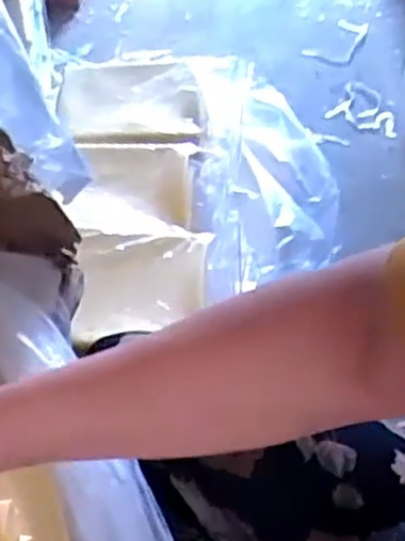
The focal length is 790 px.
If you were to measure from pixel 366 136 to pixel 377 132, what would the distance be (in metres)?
0.02

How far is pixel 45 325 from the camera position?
22.58 inches

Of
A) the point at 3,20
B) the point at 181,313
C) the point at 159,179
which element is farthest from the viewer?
the point at 159,179

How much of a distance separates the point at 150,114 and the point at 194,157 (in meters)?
0.09

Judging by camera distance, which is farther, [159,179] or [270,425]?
[159,179]

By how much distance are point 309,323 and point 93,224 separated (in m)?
0.55

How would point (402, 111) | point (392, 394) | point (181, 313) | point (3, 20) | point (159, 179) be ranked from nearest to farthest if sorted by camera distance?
point (392, 394) → point (3, 20) → point (181, 313) → point (159, 179) → point (402, 111)

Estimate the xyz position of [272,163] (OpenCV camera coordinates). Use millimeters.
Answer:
(95, -143, 1093)

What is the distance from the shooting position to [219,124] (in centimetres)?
109.2

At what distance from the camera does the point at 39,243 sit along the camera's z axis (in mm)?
642

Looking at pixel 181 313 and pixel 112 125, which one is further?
pixel 112 125

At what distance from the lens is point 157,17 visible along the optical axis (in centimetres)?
168.6

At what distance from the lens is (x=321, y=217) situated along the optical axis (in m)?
1.12

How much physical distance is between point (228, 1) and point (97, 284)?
1004 millimetres

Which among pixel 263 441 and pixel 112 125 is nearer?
pixel 263 441

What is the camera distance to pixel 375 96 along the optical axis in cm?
151.0

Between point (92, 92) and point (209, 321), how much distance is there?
2.522 ft

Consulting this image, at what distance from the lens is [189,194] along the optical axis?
3.208 feet

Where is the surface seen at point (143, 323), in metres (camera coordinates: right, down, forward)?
(-0.061, 0.056, 0.825)

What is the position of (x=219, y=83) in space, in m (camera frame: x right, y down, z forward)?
(0.023, -0.255, 1.123)

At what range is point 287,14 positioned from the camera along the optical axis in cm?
164.0

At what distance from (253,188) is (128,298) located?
0.29 metres

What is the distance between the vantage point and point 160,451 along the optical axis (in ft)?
1.33
